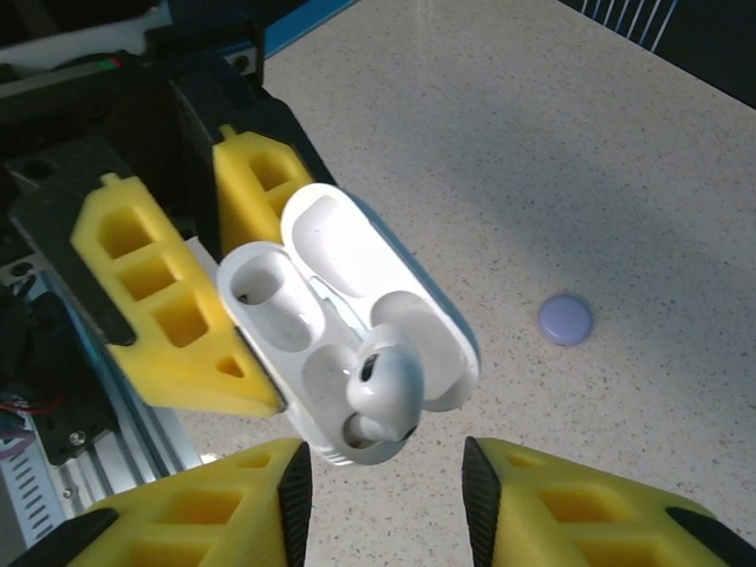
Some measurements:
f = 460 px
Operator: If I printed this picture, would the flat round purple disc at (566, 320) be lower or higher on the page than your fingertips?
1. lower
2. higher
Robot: 2
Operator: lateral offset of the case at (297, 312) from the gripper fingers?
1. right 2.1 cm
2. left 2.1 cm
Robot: 2
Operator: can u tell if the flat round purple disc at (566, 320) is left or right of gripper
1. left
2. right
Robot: 2
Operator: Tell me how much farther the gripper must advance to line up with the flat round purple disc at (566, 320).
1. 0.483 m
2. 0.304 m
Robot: 2
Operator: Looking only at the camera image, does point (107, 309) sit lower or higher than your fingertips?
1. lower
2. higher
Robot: 2
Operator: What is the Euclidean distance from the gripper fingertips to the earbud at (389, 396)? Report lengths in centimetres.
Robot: 1.8 cm
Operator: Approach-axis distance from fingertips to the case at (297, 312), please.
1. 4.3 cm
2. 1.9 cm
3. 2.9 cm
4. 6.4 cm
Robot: 3
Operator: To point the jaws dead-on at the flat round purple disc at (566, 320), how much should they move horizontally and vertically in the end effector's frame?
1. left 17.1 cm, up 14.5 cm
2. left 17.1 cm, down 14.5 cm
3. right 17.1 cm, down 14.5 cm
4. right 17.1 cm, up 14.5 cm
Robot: 3
